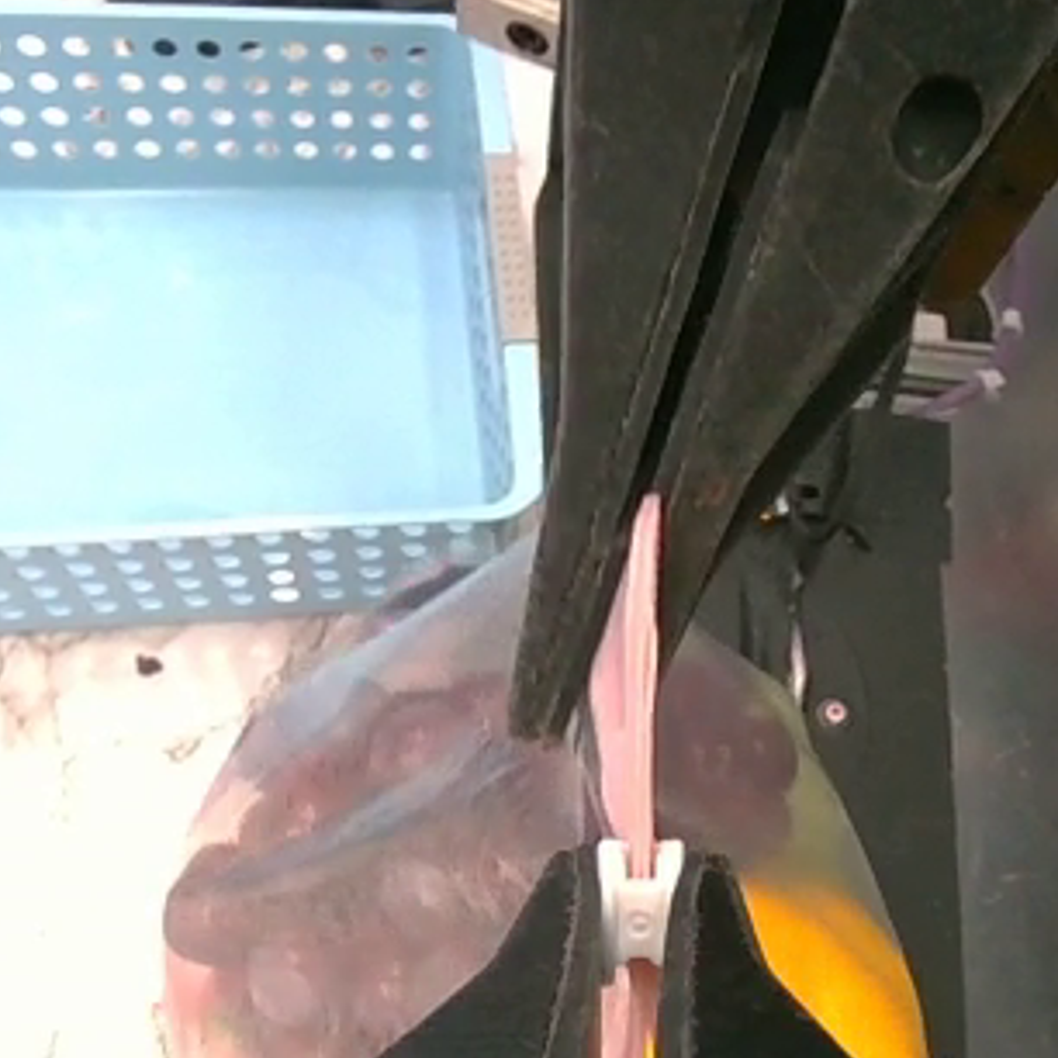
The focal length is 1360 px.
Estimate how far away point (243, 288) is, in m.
0.53
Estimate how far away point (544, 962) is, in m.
0.11
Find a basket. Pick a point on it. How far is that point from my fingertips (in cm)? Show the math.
Where the fingertips would meet: at (648, 887), depth ≈ 14.9 cm
Basket: at (101, 316), depth ≈ 51.6 cm
Forward = object depth - fingertip depth = 51.6 - 14.9 = 36.7 cm
Right of the fingertips ≈ -22.6 cm
Down from the fingertips ≈ -17.2 cm
Straight-line distance = √(forward² + right² + down²) = √(36.7² + (-22.6)² + (-17.2)²) = 46.4 cm
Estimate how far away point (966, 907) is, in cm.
49.8
